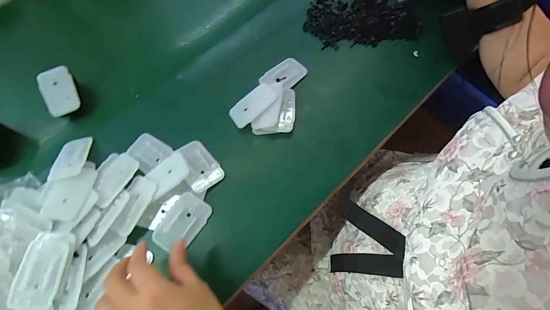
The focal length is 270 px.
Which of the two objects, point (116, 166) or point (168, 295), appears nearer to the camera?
point (168, 295)

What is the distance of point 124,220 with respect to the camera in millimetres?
318

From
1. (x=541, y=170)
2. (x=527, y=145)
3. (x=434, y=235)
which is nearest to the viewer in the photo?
(x=541, y=170)

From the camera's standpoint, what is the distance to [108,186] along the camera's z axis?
0.337 metres

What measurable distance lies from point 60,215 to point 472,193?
0.431m

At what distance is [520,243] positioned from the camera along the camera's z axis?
0.157 meters

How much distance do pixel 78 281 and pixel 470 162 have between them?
0.415 meters

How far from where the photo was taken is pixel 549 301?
0.443ft

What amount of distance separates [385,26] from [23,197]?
1.813 ft

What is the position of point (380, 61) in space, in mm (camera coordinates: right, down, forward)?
(167, -148, 422)

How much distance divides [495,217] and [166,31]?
754 mm

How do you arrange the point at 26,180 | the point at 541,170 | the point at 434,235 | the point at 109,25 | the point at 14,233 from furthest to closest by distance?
the point at 109,25 > the point at 26,180 > the point at 14,233 > the point at 434,235 > the point at 541,170

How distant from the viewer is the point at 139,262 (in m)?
0.241

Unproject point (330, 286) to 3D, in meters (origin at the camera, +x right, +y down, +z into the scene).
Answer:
(0.078, 0.183, 0.374)

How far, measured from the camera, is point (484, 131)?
0.760 ft

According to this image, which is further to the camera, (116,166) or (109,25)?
(109,25)

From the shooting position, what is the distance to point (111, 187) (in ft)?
1.104

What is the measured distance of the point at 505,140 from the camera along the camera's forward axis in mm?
220

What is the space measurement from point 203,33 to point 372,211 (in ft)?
1.785

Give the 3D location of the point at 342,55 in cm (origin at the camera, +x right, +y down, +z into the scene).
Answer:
(10.8, -15.8, 42.5)

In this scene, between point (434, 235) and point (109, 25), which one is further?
point (109, 25)

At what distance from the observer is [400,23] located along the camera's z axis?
1.378 ft

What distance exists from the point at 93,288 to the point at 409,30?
550 millimetres
